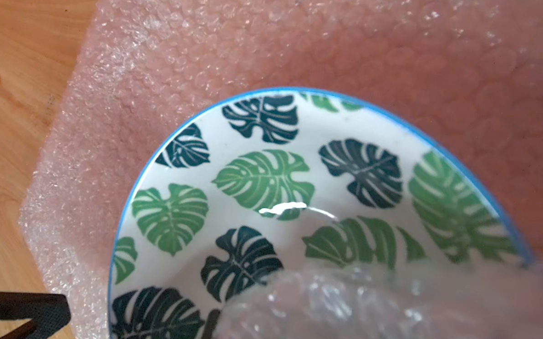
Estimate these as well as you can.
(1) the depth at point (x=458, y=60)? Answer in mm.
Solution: 117 mm
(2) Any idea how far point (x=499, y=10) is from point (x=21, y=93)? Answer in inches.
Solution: 14.0 in
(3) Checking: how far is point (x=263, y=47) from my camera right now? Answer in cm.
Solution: 14.9 cm
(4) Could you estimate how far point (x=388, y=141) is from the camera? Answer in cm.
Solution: 9.6 cm
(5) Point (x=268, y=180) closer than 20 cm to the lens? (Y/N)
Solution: Y
